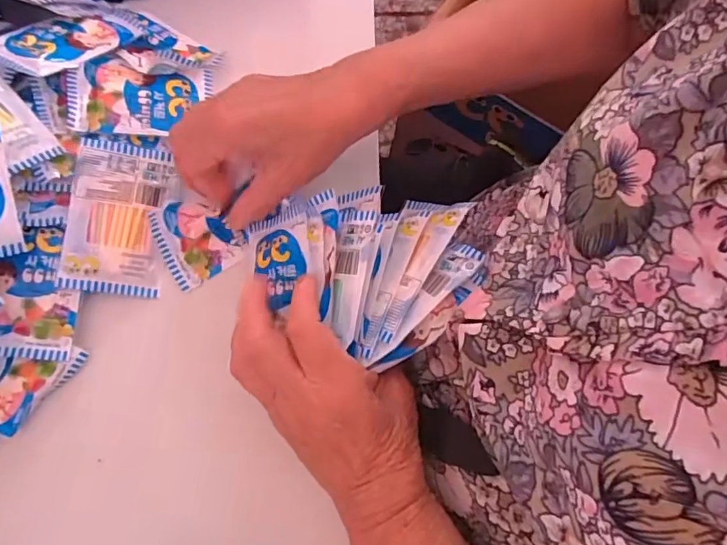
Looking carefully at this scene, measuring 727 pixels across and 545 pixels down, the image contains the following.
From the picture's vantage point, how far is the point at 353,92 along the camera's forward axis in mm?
300

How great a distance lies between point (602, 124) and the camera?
0.803ft

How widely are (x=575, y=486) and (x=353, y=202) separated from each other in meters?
0.209

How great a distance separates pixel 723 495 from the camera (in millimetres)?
163

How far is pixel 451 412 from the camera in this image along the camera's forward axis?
11.76 inches

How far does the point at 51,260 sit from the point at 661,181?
1.142 feet

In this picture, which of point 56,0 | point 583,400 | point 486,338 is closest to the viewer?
point 583,400

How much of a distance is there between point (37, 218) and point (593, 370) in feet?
1.112

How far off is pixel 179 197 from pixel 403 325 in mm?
186

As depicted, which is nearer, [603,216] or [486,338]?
[603,216]

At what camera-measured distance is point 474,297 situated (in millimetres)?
280

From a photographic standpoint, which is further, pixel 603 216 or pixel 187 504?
pixel 187 504

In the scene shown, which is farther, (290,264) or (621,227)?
(290,264)

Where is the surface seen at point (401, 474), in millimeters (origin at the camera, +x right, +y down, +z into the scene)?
(20, 109, 282)

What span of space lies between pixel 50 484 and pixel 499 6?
0.398 m

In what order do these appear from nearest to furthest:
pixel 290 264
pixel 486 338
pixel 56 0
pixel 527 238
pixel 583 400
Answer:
1. pixel 583 400
2. pixel 486 338
3. pixel 527 238
4. pixel 290 264
5. pixel 56 0

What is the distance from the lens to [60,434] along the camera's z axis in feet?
1.033

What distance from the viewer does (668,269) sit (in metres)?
0.202

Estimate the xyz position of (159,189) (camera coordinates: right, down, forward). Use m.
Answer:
(-0.145, -0.059, 0.351)

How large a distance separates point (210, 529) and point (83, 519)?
2.94 inches

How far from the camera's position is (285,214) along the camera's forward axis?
1.100 feet

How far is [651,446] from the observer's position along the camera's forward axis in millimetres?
187

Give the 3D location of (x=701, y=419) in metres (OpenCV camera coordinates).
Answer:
(0.112, 0.048, 0.179)
